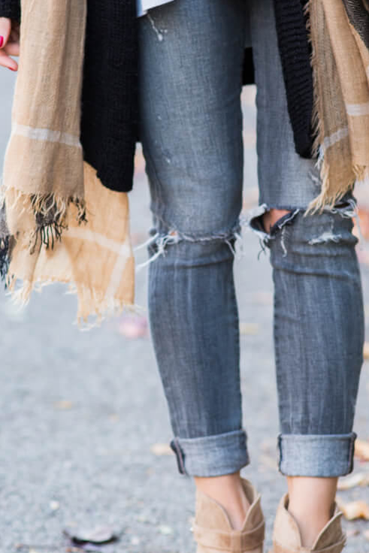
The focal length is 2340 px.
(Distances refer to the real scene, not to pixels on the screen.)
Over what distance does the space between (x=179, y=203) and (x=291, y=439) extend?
417mm

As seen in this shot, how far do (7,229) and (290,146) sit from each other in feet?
1.54

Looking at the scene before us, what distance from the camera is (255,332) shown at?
7284mm

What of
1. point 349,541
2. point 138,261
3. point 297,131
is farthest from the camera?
point 138,261

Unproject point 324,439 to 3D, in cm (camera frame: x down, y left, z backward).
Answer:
(26, -22, -370)

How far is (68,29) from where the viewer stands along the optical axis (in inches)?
139

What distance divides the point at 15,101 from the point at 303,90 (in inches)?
18.4

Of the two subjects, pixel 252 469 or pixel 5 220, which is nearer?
pixel 5 220

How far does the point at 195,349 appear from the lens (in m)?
3.79

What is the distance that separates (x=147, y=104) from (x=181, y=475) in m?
1.80

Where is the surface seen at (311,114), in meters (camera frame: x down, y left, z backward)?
(-0.24, -0.19, -3.53)

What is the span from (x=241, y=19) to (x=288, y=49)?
246 millimetres

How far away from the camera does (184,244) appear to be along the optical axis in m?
3.73

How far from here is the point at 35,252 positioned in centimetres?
382

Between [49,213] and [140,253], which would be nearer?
[49,213]

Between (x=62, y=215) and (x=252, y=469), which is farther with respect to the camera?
(x=252, y=469)

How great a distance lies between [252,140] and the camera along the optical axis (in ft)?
45.5

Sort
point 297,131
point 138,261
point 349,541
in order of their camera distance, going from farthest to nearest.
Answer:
point 138,261 > point 349,541 > point 297,131

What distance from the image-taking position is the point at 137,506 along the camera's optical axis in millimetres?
4949

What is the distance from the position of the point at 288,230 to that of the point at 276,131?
16cm

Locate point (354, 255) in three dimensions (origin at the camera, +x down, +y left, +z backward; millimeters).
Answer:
(-34, -273, -3766)

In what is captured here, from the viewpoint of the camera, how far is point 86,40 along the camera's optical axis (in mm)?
3635

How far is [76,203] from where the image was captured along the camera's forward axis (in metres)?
3.76
